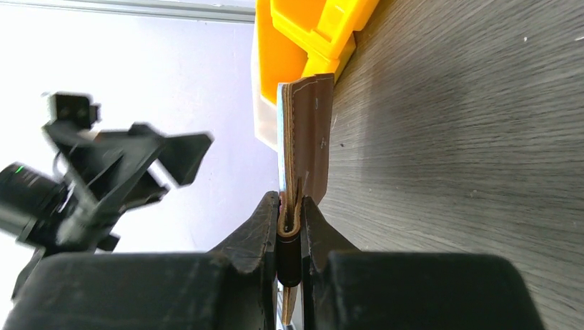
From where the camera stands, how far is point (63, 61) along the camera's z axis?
2.436 feet

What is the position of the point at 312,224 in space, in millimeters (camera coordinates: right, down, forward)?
(7, 20, 103)

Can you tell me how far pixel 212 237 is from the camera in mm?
812

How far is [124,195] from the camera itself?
277 mm

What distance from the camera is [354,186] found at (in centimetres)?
30.1

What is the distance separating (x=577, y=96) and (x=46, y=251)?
448mm

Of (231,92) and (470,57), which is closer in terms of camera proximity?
(470,57)

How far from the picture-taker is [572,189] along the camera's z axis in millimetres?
108

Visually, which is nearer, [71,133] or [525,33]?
[525,33]

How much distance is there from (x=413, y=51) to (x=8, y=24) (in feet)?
3.056

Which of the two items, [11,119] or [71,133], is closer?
[71,133]

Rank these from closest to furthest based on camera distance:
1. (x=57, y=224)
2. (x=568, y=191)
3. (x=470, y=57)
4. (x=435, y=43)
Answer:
(x=568, y=191) < (x=470, y=57) < (x=435, y=43) < (x=57, y=224)

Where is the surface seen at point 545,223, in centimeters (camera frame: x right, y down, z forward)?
(9.9, 2.3, 11.7)

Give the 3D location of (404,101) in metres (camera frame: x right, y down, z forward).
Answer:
(0.078, -0.044, 0.212)

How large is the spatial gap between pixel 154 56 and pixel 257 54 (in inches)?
20.11

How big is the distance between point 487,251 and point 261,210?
111mm

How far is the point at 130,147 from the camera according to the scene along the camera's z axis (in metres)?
0.272

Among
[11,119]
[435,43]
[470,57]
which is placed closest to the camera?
[470,57]

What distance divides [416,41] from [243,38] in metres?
0.702

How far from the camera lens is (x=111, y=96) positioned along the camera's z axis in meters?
0.762

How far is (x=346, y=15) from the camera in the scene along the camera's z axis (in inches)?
8.74

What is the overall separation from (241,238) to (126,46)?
843 millimetres

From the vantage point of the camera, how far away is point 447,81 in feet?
0.559
